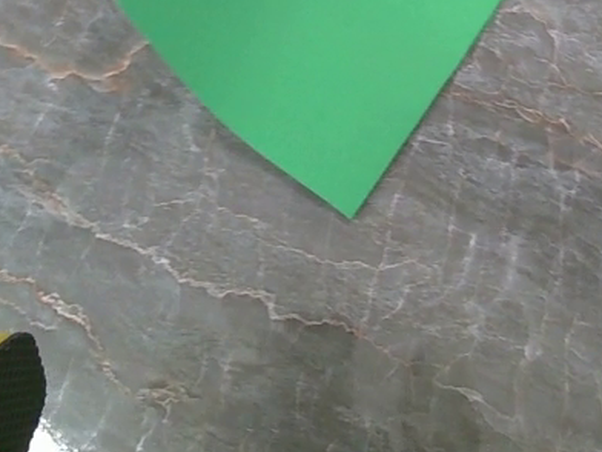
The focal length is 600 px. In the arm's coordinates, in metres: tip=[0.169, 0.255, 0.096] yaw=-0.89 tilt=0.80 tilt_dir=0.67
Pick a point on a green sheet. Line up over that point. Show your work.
Green sheet: pixel (321, 0)
Going straight down, the gripper lands at: (330, 359)
Gap right in the image: about -0.004 m
Gap up in the image: about 0.110 m
Image right, in the arm's axes = (cos(yaw), sin(yaw)) = (cos(-0.89), sin(-0.89)) = (0.629, -0.777)
Image up, in the arm's axes = (-sin(yaw), cos(yaw)) = (0.777, 0.629)
Move = gap right * image right + gap up * image up = -0.004 * (0.629, -0.777) + 0.110 * (0.777, 0.629) = (0.083, 0.072) m
New position = tip + move = (0.169, 0.255) + (0.083, 0.072) = (0.252, 0.327) m
Distance to move = sqrt(0.083^2 + 0.072^2) = 0.110 m
Lined up to begin with (within 0.02 m)? 0.110 >= 0.02, so no
